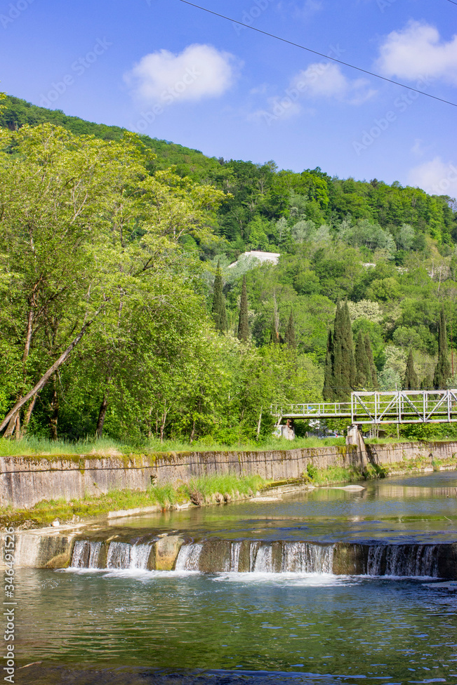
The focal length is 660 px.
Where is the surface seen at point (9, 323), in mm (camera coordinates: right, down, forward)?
(-7851, -667, 23788)

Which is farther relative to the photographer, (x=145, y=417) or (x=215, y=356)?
(x=215, y=356)

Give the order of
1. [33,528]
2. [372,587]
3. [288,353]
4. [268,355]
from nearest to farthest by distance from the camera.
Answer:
1. [372,587]
2. [33,528]
3. [268,355]
4. [288,353]

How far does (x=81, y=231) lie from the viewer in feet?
83.7

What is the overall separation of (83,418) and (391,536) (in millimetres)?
15579

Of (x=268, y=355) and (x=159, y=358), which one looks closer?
(x=159, y=358)

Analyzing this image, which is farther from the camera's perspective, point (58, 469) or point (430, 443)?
point (430, 443)

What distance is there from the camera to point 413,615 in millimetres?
12559

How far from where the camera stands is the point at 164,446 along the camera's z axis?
28.4m

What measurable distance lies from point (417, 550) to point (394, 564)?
0.65 metres

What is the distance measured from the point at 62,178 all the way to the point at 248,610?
57.1 feet

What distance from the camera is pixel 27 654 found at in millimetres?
10497

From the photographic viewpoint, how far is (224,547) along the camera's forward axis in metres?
17.5

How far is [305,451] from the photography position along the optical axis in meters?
41.0

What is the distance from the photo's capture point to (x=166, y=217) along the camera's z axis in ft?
99.0

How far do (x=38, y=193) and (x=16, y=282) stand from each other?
3309 mm

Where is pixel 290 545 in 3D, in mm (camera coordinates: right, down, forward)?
(1597, 5256, 17174)

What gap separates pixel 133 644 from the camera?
435 inches

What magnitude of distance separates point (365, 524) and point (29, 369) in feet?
42.9

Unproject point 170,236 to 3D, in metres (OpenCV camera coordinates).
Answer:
(-2.69, -4.94, 31.01)

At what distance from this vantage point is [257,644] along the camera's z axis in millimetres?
11024

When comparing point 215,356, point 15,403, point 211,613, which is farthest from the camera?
point 215,356

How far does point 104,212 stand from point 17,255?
5331mm
